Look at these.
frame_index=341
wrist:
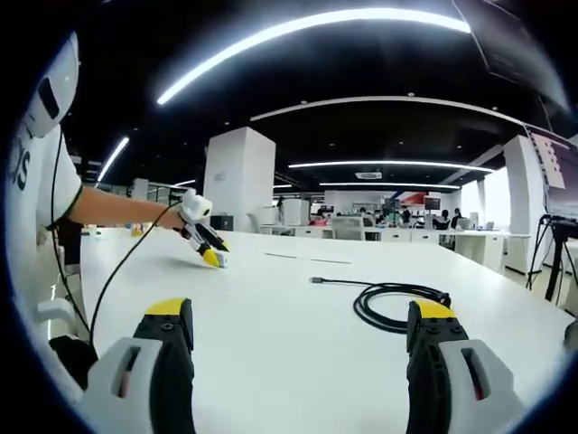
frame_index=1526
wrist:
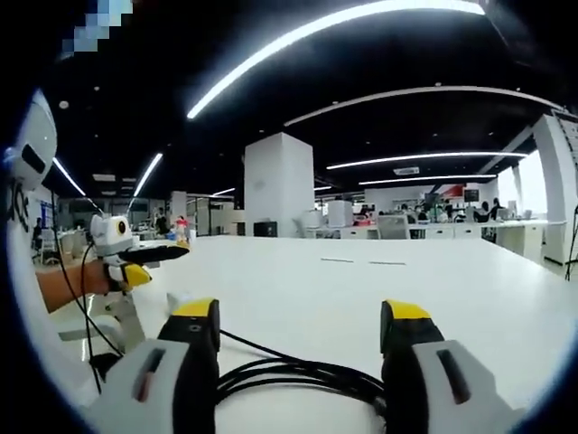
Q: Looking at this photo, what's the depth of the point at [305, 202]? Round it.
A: 392 centimetres
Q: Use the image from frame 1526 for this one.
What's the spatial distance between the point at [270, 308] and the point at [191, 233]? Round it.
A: 165 centimetres
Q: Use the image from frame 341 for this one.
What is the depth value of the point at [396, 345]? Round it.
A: 15 centimetres
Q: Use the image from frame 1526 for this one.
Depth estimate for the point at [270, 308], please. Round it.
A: 29 centimetres
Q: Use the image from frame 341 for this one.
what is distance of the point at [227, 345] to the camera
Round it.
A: 15 centimetres
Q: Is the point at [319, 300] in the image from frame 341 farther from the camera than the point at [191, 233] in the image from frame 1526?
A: No
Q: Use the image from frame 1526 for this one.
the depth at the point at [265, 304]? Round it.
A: 30 centimetres
